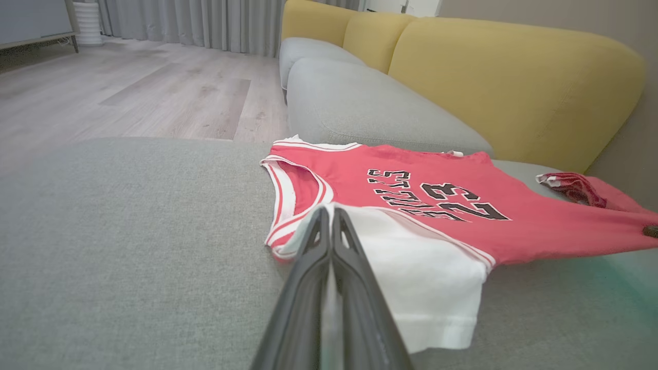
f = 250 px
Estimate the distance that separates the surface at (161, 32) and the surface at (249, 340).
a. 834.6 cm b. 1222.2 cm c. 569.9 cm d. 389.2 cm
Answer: d. 389.2 cm
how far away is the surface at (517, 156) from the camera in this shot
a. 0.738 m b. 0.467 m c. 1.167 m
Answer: a. 0.738 m
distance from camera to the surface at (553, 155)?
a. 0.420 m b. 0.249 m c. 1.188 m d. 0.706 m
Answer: d. 0.706 m
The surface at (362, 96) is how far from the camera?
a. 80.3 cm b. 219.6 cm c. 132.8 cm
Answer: a. 80.3 cm
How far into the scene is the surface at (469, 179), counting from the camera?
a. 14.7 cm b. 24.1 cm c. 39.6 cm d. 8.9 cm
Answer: c. 39.6 cm
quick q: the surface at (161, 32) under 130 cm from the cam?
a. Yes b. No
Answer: b. No
